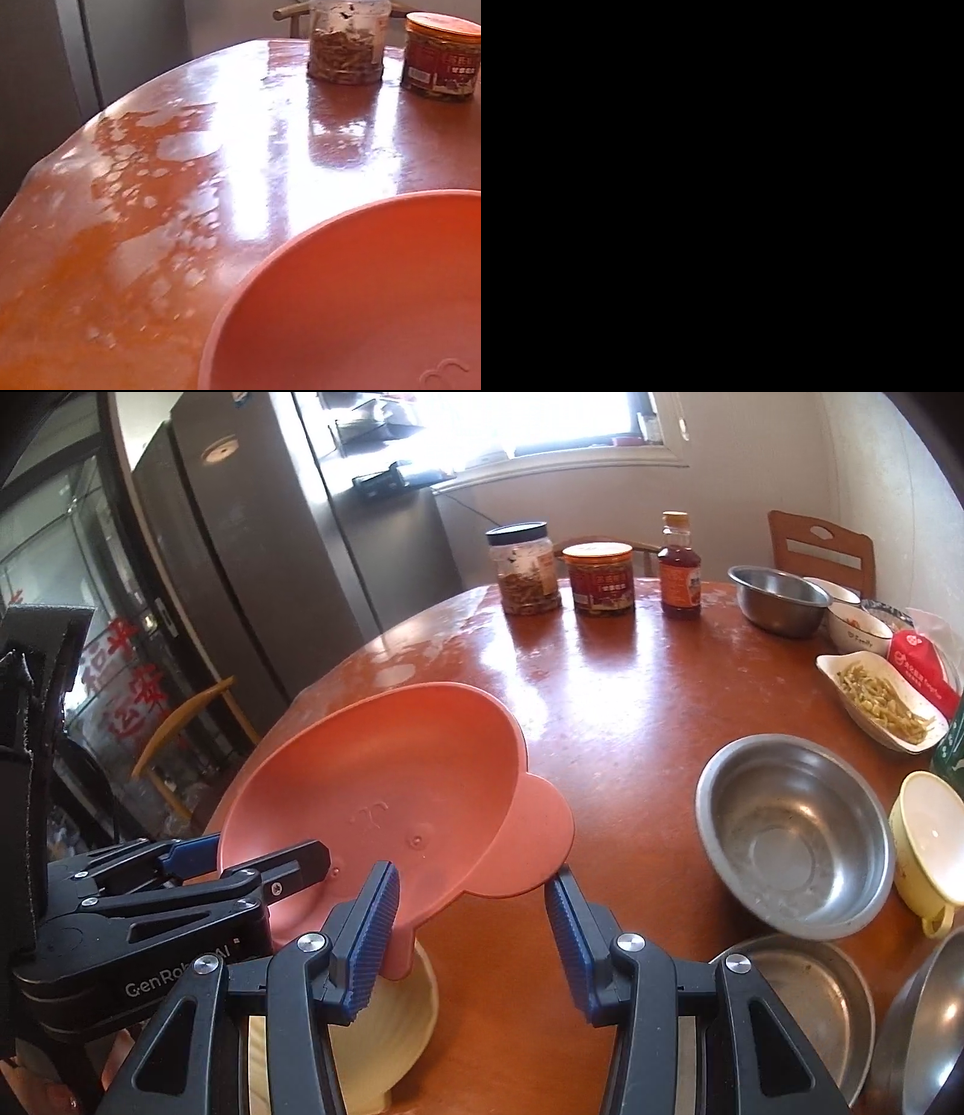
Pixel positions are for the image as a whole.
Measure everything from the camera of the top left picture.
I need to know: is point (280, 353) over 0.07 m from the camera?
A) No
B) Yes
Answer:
B
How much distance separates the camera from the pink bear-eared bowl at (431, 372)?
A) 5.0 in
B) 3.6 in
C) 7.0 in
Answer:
A
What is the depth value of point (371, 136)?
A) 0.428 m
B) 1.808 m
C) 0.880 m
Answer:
A
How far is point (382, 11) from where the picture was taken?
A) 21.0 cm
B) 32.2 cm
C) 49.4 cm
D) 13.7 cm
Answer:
C
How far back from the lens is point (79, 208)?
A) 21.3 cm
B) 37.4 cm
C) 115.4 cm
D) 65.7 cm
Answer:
B
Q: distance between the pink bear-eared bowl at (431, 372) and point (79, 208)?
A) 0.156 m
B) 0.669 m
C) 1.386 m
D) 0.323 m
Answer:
D
